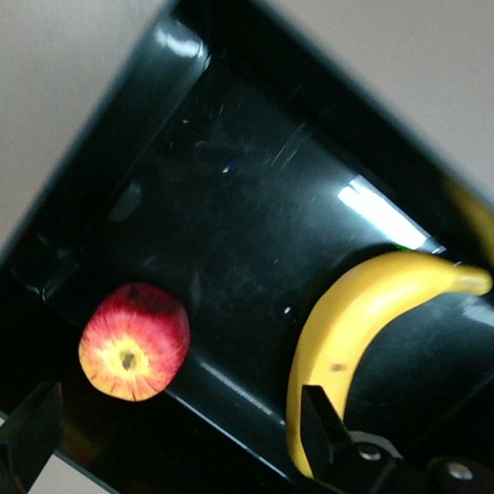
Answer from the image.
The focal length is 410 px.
An instruction says 'move ___ from the red apple to reach the banana' in the camera's view. Which word would make it wrong, left or right? -> left
After a quarter turn to the left, which edge would the red apple be closer to, the bottom or top? -> bottom
To move the banana toward the middle of the image, do I slide it right or left? -> left
